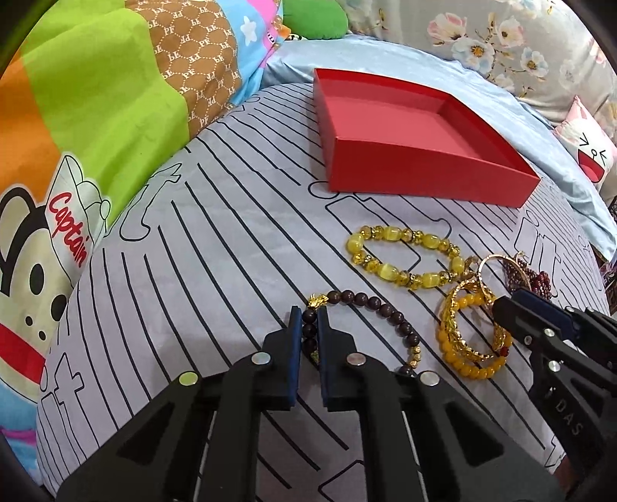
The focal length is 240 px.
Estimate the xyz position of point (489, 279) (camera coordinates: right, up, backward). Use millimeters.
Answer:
(142, -22, -146)

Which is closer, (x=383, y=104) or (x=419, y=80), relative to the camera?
(x=383, y=104)

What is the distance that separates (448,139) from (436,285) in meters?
0.248

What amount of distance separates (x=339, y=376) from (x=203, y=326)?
0.281 ft

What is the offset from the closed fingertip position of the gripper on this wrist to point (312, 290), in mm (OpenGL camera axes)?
(3, 12, -7)

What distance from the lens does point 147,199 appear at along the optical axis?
0.172 metres

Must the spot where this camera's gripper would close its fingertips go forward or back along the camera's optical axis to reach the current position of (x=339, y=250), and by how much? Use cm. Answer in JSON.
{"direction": "forward", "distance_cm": 2.4}

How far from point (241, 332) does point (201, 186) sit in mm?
129

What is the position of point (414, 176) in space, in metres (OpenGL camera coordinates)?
(0.084, 0.059, -0.169)

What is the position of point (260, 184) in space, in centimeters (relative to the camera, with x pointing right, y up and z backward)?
(-3.9, 5.4, -18.5)

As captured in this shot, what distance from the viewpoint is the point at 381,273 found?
143 millimetres

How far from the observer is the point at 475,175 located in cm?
16.3

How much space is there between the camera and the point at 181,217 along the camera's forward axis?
162 mm

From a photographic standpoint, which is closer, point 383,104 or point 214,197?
point 214,197

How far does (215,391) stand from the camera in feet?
0.216

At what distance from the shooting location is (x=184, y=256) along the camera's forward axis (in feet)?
0.473

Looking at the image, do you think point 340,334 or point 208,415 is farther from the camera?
point 340,334

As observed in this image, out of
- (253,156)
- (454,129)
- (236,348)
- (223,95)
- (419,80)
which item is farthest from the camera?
(419,80)

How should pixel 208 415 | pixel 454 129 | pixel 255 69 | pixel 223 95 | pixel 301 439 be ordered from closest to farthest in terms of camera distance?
pixel 208 415 < pixel 301 439 < pixel 223 95 < pixel 454 129 < pixel 255 69

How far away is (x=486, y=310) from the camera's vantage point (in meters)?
0.133

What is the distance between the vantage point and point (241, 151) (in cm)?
21.3

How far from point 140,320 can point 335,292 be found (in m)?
0.124

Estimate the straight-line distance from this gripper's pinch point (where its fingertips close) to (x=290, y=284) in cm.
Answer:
2.0

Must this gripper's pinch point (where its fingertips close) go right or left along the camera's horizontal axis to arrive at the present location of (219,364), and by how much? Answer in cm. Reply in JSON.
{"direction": "left", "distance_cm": 4.7}

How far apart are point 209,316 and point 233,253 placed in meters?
0.044

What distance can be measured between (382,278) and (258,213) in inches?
3.81

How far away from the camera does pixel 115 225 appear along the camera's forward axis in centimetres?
15.8
